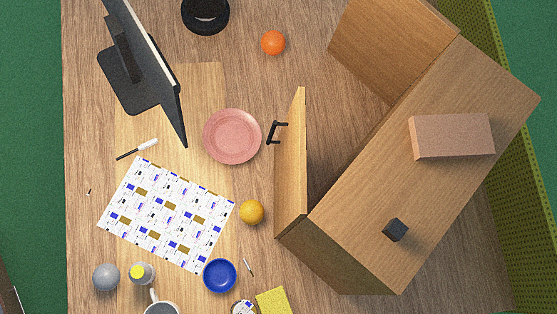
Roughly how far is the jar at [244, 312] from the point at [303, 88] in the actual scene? around 0.53 metres
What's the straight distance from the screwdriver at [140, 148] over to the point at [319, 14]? around 0.68 metres
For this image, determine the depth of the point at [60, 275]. around 2.02 metres
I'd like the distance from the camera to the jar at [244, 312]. around 1.11 metres
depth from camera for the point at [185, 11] around 1.40 metres
